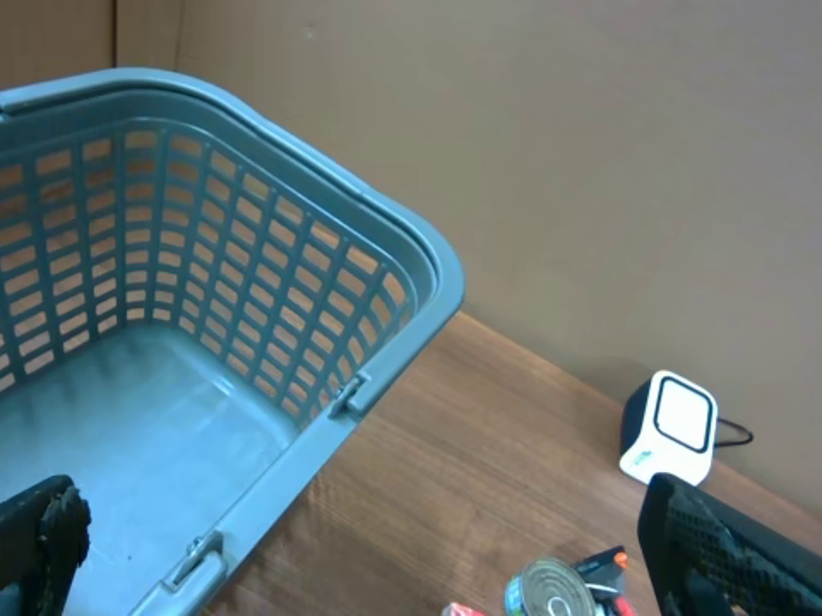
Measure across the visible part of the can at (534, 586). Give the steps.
Real size ≈ 7.2 cm
Opposite edges: (507, 586), (584, 586)
Size in the image = 584 − 507 = 77 px
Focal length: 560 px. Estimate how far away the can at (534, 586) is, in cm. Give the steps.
Distance from the camera = focal length × real size / size in the image = 560 × 7.2 / 77 = 52.4 cm
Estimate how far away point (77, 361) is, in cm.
50.5
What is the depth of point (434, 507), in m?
0.559
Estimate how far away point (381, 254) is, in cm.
39.9
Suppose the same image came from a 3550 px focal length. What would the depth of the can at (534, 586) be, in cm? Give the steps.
Distance from the camera = focal length × real size / size in the image = 3550 × 7.2 / 77 = 331.9 cm
